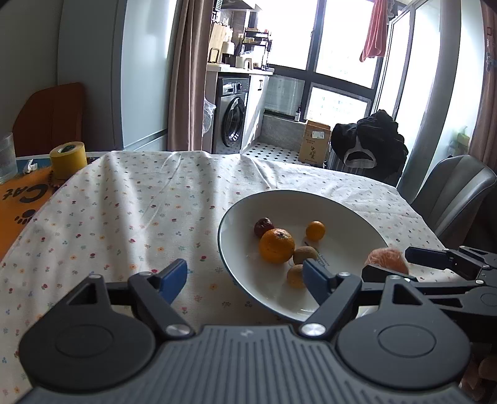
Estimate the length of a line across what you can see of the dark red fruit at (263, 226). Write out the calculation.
Physical size ~ 2.3 cm
Edges: (254, 233), (270, 221)
Size in the image = sqrt((270 - 254)**2 + (233 - 221)**2) = 20 px
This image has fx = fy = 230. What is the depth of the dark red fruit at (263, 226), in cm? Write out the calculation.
Depth = focal length * physical size / size in the image = 230 * 2.3 / 20 = 26.4 cm
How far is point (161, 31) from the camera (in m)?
0.748
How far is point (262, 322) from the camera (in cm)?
19.1
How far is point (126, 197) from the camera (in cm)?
30.3
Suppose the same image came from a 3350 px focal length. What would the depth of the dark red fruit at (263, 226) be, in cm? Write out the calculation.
Depth = focal length * physical size / size in the image = 3350 * 2.3 / 20 = 385.2 cm
